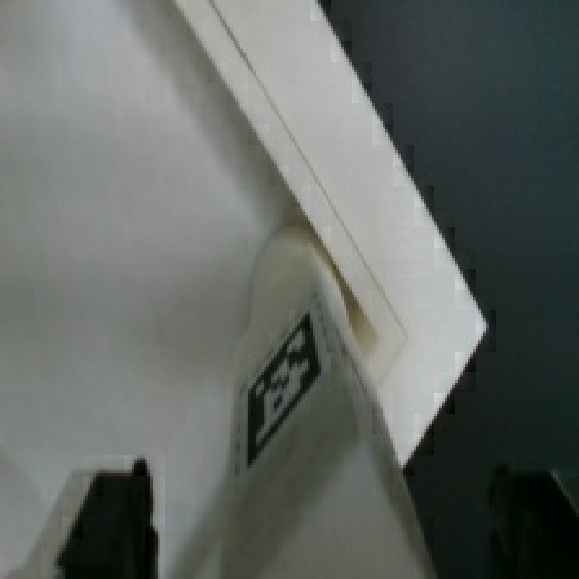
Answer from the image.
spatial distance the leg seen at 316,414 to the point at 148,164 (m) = 0.096
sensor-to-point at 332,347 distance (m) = 0.087
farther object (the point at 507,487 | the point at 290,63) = point at 290,63
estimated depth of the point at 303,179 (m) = 0.125
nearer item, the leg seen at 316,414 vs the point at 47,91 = leg seen at 316,414
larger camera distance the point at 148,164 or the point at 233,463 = point at 148,164
